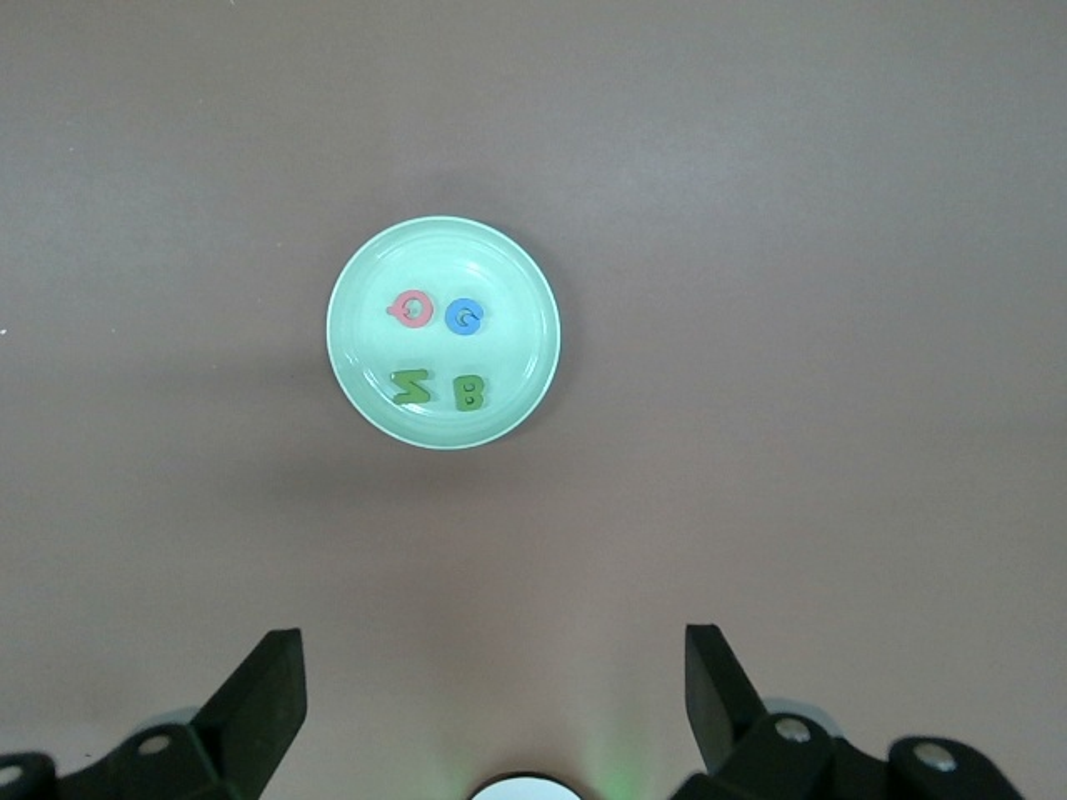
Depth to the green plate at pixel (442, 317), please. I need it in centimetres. 56.4
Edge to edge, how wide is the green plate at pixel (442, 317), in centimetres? 19.7
